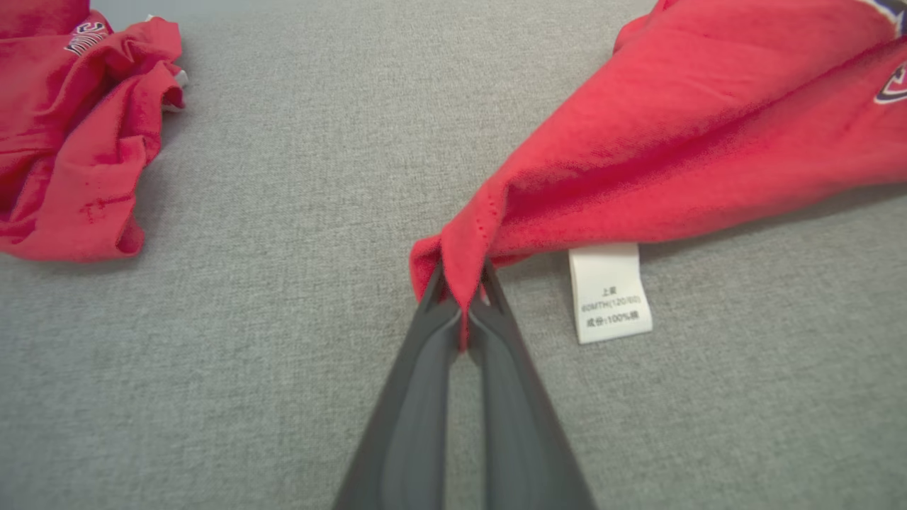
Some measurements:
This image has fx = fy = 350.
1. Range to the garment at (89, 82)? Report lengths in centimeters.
Around 15.5 centimetres.
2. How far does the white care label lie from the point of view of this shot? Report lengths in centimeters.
Around 11.6 centimetres.
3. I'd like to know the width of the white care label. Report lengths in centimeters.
Around 2.5 centimetres.
